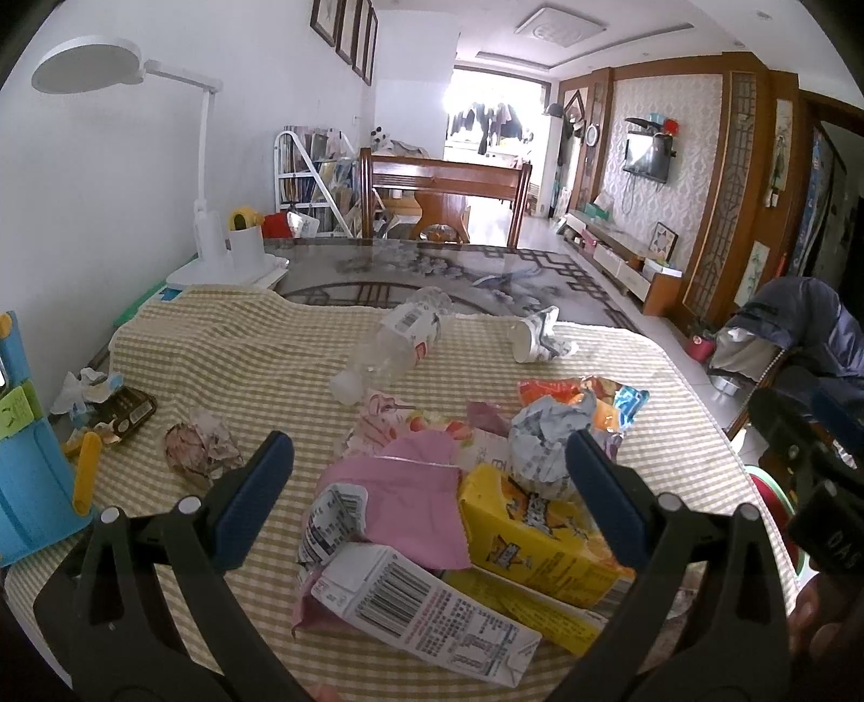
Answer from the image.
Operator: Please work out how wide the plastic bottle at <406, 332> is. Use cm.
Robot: 5.7
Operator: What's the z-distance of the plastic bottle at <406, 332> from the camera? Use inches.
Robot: 13.5
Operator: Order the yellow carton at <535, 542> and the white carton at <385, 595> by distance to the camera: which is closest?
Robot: white carton
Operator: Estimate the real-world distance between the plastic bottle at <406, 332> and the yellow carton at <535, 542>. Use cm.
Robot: 24.0
